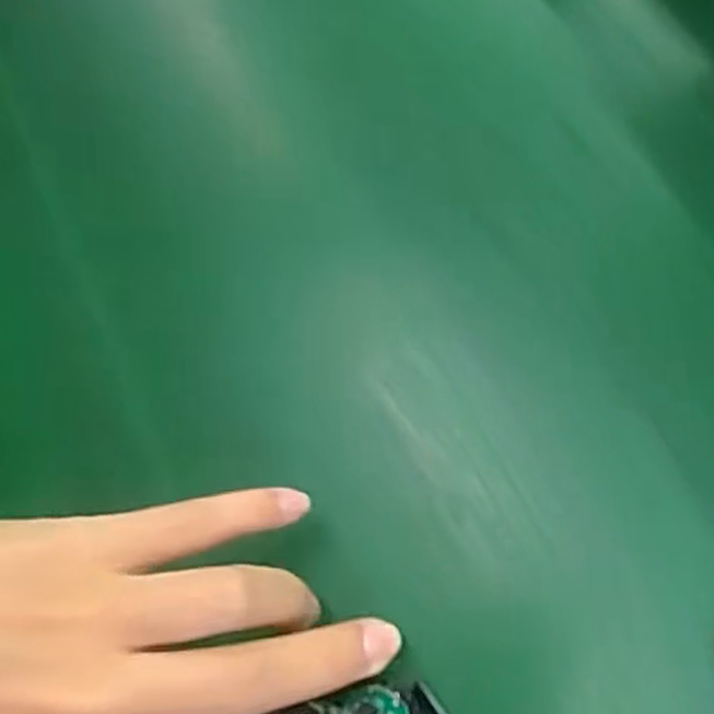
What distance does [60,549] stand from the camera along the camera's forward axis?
0.732 ft

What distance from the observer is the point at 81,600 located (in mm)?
213

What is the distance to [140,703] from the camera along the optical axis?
0.674ft

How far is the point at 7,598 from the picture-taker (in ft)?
0.690

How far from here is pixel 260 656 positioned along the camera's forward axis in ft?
0.698

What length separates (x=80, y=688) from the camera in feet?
0.671

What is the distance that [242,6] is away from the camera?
1.791 m

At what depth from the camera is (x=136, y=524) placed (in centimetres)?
23.0

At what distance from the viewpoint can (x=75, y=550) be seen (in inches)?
8.79
